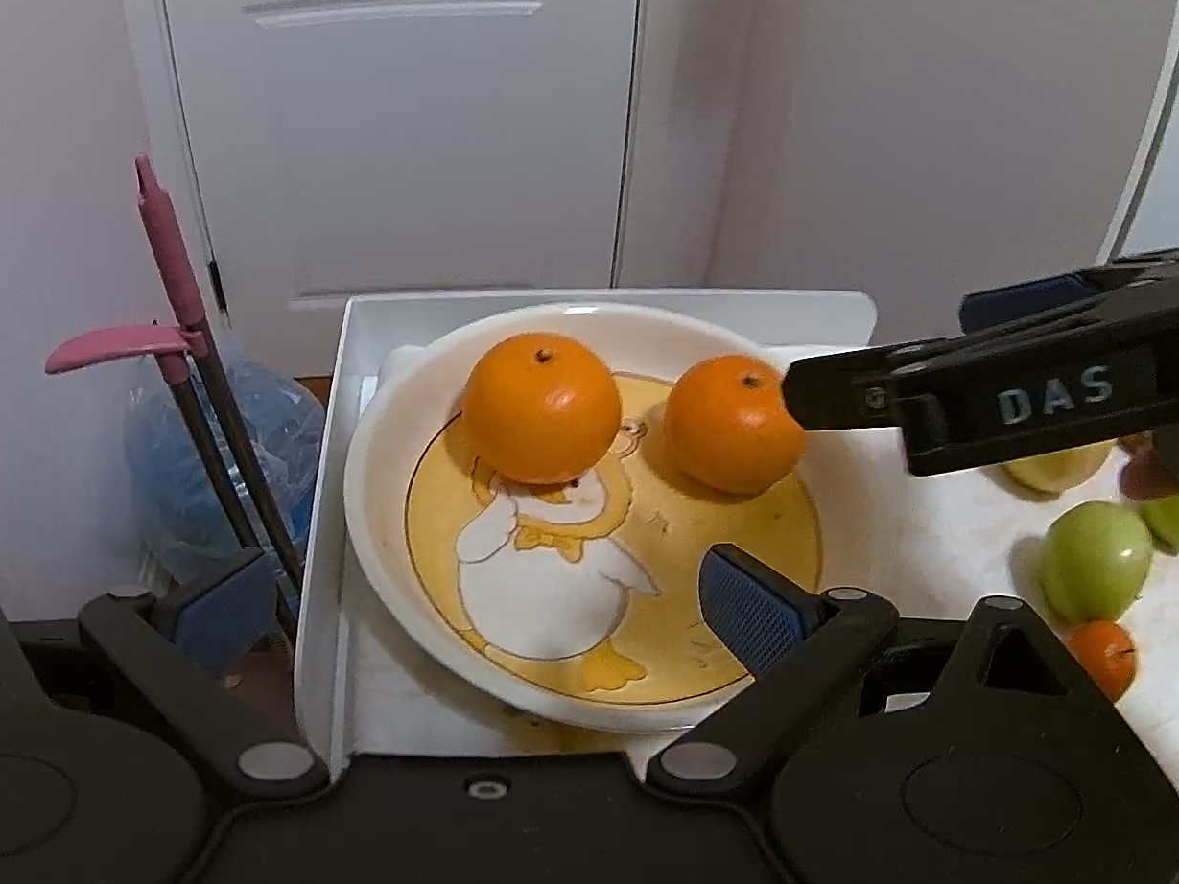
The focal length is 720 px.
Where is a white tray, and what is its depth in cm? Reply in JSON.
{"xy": [937, 544], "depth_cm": 26.4}
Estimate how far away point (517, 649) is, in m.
0.228
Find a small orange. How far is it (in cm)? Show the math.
Location: (543, 401)
Edge pixels: (462, 408), (621, 408)
Apparent span = 621 - 462 = 159 px
Real span: about 6.0 cm
Depth = focal length * real span / apparent span = 720 * 6.0 / 159 = 27.2 cm
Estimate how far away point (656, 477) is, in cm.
28.7
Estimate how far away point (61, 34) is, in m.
0.756
